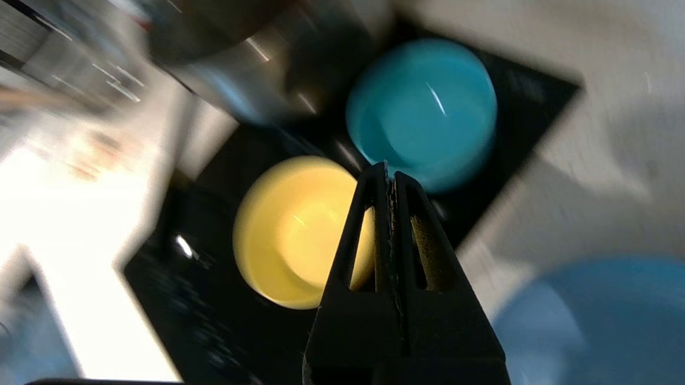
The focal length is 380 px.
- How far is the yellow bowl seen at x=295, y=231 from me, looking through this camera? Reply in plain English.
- Along the camera's viewing axis, the yellow bowl seen at x=295, y=231 is 35.1 cm out.
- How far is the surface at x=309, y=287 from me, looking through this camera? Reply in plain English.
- Along the camera's viewing axis, the surface at x=309, y=287 is 32.8 cm out.
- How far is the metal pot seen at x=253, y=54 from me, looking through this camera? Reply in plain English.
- Along the camera's viewing axis, the metal pot seen at x=253, y=54 is 29.9 cm out.
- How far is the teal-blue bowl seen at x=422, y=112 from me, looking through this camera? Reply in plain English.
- Along the camera's viewing axis, the teal-blue bowl seen at x=422, y=112 is 32.9 cm out.
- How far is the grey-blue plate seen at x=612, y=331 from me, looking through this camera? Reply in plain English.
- Along the camera's viewing axis, the grey-blue plate seen at x=612, y=331 is 23.4 cm out.
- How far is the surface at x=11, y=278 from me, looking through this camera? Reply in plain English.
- Along the camera's viewing axis, the surface at x=11, y=278 is 55.2 cm out.
